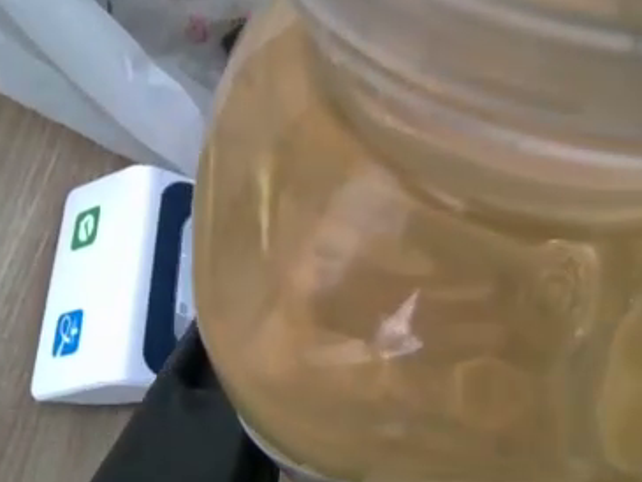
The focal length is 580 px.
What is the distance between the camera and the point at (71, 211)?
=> Approximately 10.4 in.
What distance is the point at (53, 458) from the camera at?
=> Roughly 9.7 in.
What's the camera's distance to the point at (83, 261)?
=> About 9.8 in.
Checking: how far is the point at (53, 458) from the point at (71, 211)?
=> They're about 4.0 in apart.
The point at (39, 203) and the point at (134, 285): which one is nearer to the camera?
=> The point at (134, 285) is closer to the camera.
